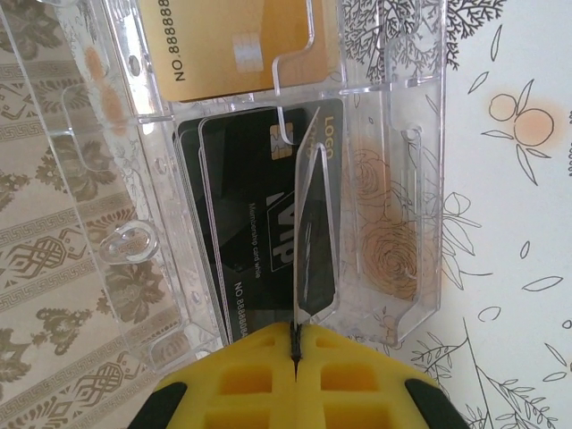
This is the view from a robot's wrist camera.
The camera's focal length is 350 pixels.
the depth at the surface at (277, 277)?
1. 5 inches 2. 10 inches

1

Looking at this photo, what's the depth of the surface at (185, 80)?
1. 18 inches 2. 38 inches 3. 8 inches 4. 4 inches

4

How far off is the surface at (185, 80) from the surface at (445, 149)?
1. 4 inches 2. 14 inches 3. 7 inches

1

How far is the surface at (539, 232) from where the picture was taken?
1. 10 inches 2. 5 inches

2

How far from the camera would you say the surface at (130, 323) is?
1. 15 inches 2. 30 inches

1

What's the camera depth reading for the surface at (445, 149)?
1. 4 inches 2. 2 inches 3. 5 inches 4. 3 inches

3

